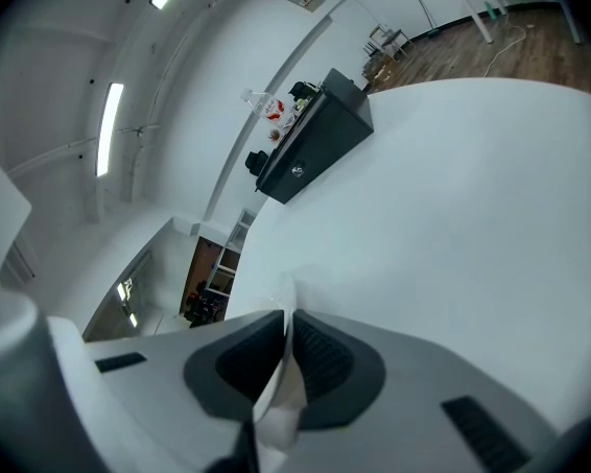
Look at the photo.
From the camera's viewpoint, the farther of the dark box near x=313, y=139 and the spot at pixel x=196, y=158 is the spot at pixel x=196, y=158.
